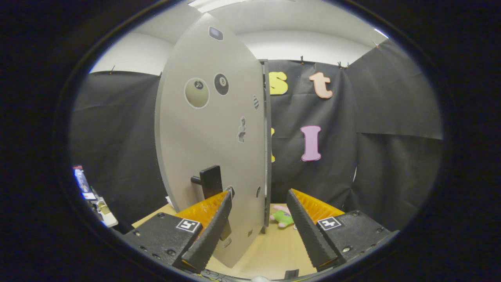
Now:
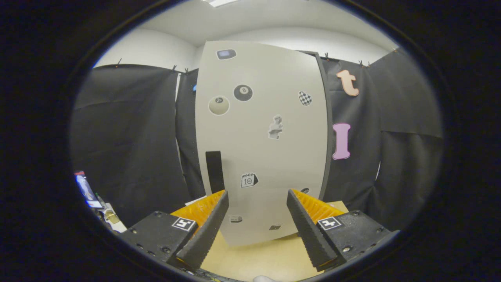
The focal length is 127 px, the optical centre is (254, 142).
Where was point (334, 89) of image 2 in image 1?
[305, 92]
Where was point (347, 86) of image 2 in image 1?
[319, 88]
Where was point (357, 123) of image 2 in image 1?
[329, 125]
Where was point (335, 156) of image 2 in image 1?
[304, 157]
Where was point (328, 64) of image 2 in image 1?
[302, 67]
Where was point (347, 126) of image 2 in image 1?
[317, 128]
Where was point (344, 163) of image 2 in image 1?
[315, 164]
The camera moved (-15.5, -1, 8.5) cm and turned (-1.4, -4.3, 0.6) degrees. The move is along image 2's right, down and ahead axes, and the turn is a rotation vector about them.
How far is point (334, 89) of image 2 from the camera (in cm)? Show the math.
In image 1: (305, 92)
Lens distortion: too large to triangulate
Depth by eye ≈ 75.2 cm
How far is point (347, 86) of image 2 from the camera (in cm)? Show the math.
In image 1: (319, 88)
Lens distortion: too large to triangulate
Depth by eye ≈ 70.8 cm
